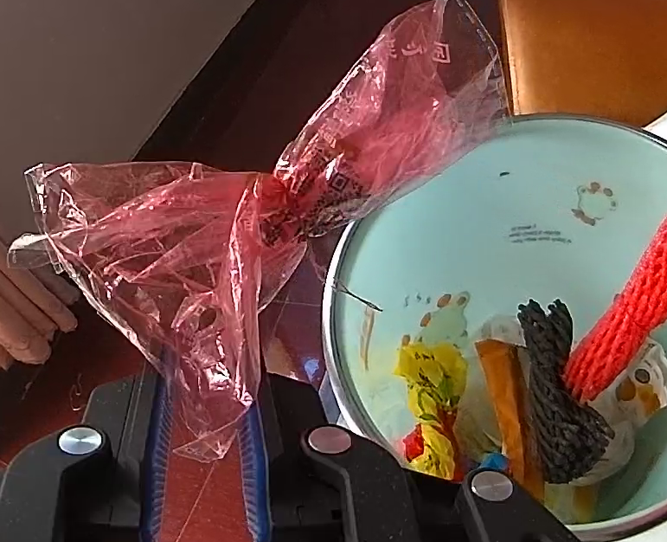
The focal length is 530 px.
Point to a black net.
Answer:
(554, 402)

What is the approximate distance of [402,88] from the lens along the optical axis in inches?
4.64

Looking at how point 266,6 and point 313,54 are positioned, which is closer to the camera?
point 313,54

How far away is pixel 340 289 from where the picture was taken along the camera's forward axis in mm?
249

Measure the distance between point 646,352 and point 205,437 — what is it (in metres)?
0.297

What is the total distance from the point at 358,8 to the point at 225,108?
69.7 centimetres

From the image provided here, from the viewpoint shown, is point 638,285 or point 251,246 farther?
point 638,285

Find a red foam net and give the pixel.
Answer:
[641, 305]

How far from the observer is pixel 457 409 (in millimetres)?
337

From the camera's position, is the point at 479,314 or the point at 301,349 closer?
the point at 479,314

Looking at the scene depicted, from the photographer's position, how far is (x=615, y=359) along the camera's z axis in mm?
263

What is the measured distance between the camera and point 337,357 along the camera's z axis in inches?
8.82

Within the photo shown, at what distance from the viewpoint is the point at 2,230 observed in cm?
79.1

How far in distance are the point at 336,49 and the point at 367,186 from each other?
1.692m

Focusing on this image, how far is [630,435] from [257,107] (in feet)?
4.707

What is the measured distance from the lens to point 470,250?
34.8 cm

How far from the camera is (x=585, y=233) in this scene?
1.066ft

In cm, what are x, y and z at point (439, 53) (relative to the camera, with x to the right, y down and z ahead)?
(2.7, -4.9, 11.6)

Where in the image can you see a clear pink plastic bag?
(253, 210)

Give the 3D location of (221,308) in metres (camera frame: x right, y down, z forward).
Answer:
(-0.022, 0.008, 0.106)
